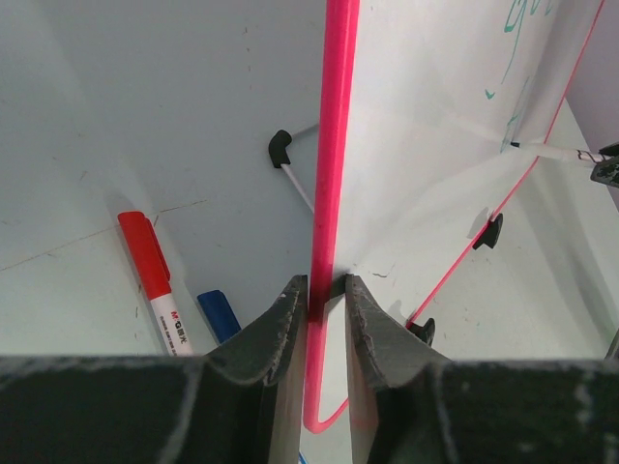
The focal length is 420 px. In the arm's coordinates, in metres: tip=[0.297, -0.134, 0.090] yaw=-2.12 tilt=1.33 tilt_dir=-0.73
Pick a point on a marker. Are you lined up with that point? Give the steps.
Marker: pixel (136, 226)
Going straight down, the gripper lands at: (227, 323)
Offset right in the image ≈ -0.053 m
Offset up in the image ≈ 0.038 m
Image right, in the arm's axes = (cos(yaw), sin(yaw)) = (cos(-2.12), sin(-2.12)) = (-0.522, -0.853)
Image up, in the arm's axes = (-sin(yaw), cos(yaw)) = (0.853, -0.522)
Move = offset right × image right + offset up × image up = -0.053 × (-0.522, -0.853) + 0.038 × (0.853, -0.522) = (0.060, 0.025) m
New position = tip + move = (0.297, -0.134) + (0.060, 0.025) = (0.357, -0.109) m
Length of the move = √(0.060² + 0.025²) = 0.065 m
Lined up (within 0.02 m)? 0.065 ≥ 0.02, so no
